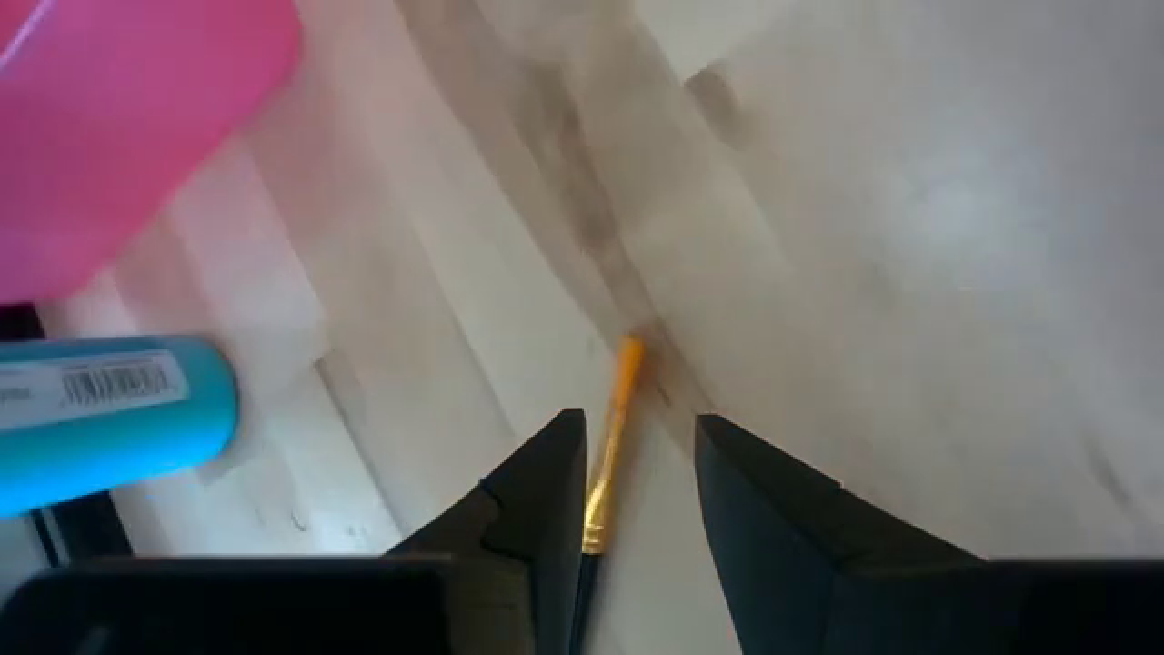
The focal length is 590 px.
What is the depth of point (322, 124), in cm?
18.9
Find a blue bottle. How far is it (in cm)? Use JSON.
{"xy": [119, 406], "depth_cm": 17.3}
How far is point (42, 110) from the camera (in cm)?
15.4
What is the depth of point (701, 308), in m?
0.149
